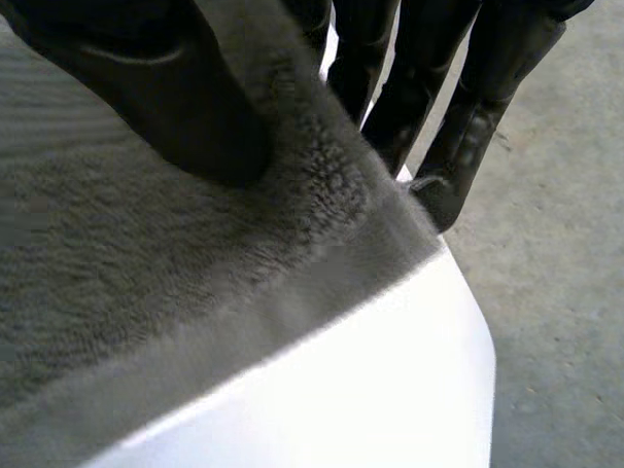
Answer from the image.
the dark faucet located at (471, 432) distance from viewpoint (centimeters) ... no dark faucet visible
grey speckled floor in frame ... yes
